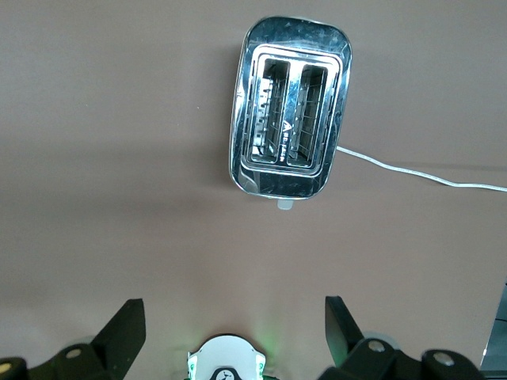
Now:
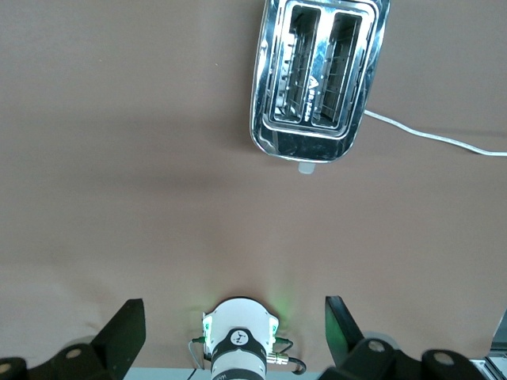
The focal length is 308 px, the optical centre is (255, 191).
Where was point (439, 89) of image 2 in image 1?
[406, 126]
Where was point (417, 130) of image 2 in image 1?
[389, 164]
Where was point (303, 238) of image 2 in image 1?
[287, 272]
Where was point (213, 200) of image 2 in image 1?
[196, 237]
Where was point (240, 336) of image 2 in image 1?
[226, 376]
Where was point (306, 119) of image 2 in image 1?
[281, 160]
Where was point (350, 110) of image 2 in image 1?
[322, 150]
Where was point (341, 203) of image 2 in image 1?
[322, 236]
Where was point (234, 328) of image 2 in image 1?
[220, 368]
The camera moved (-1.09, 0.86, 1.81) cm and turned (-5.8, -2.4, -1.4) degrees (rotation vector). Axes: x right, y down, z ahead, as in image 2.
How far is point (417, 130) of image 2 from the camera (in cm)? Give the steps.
Same point in image 1: (389, 164)
Lens distortion: small
Corrected for the turn = (389, 164) rotated by (5.8, 2.4, 1.4) degrees = (408, 135)
Shift in x = 408 - 417 = -9 px, too small to triangulate
Estimated depth ≈ 59.7 cm
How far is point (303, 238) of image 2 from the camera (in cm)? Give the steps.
Same point in image 1: (287, 272)
Lens distortion: small
Corrected for the turn = (287, 272) rotated by (5.8, 2.4, 1.4) degrees = (298, 241)
Shift in x = 298 - 303 = -5 px, too small to triangulate
Estimated depth ≈ 68.5 cm
